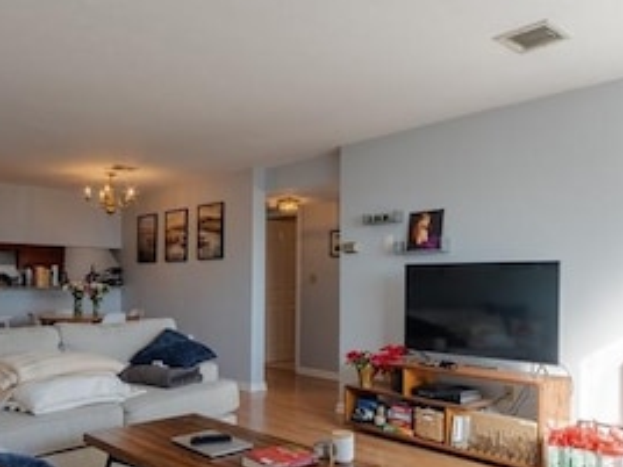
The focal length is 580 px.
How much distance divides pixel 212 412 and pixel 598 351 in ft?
8.03

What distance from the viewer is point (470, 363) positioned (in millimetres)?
4175

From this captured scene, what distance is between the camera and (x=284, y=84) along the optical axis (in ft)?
11.6

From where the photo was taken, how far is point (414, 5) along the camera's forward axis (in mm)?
2577

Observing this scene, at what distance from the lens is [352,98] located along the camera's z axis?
382 cm

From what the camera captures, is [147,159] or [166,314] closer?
[147,159]

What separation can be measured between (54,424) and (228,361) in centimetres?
338

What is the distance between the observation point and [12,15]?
8.43ft

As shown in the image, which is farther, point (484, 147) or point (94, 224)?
point (94, 224)

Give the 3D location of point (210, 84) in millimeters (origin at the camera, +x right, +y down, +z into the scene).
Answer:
(-622, -876, 3500)

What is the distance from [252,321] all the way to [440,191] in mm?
2497

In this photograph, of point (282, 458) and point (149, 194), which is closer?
point (282, 458)

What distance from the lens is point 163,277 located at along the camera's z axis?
7062mm

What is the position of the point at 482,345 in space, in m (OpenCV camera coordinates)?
(1.14, 0.78, 3.94)

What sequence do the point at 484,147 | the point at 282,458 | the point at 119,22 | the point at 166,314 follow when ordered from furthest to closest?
the point at 166,314 > the point at 484,147 > the point at 119,22 > the point at 282,458

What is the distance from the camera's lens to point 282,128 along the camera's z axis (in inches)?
178

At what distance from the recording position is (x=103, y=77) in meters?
3.36

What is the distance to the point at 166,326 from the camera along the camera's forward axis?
418 cm

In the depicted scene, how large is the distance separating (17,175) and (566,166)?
17.7 ft

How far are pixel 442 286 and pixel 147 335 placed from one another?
2.16 metres

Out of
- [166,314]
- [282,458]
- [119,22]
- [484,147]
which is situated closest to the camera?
[282,458]

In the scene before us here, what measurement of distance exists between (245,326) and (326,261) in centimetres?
169

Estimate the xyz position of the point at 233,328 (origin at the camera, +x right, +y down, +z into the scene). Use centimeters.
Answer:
(-86, 105, 610)
